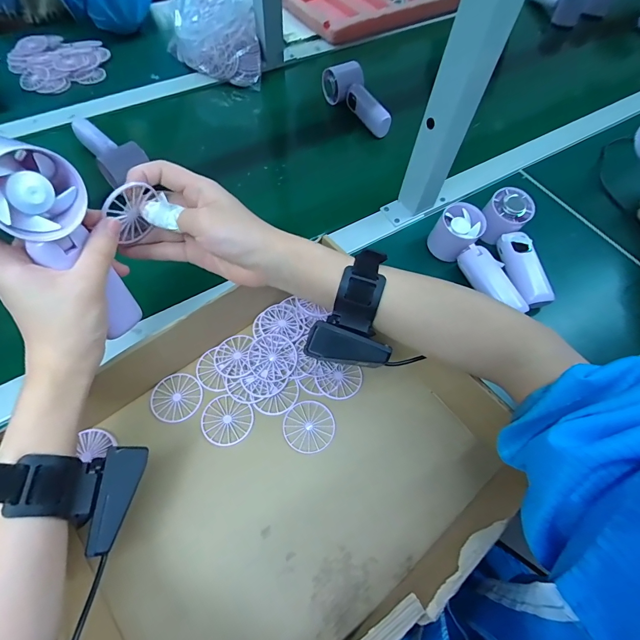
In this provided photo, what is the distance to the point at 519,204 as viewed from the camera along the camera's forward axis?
45.3 centimetres

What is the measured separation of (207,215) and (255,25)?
0.579 metres

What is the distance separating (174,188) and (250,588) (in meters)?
0.335

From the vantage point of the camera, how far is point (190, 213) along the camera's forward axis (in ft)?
0.892

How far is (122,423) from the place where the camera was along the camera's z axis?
0.354m

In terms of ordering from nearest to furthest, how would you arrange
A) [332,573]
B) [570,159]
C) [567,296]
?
[332,573], [567,296], [570,159]

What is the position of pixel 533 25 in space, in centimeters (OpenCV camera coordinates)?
(51.4, -71.0, 85.9)

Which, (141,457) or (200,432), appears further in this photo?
(200,432)

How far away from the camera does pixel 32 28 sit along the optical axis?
71.8cm

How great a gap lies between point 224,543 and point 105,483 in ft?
0.397

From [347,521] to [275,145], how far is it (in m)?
0.763

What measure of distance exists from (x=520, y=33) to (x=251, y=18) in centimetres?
73.2

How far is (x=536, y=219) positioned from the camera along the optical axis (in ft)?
1.739

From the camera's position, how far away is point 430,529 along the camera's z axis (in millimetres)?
330

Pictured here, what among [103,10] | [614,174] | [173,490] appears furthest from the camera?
[103,10]

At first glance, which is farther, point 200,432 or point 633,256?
point 633,256

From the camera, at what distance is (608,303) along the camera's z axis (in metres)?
0.455

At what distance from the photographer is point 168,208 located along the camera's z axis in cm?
27.6

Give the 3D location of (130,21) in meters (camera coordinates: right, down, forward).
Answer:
(-0.361, -0.568, 0.679)

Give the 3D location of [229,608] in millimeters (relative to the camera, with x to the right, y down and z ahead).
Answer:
(-74, 236, 292)

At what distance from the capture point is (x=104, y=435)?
1.131 feet

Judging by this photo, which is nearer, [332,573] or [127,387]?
[332,573]

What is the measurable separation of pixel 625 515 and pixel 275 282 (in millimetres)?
262
